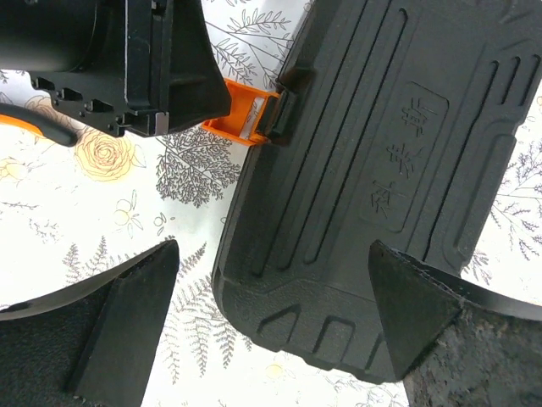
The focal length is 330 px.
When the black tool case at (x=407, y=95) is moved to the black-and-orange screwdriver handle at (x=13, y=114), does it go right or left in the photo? left
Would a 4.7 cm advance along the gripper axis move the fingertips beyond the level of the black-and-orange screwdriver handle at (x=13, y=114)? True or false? false
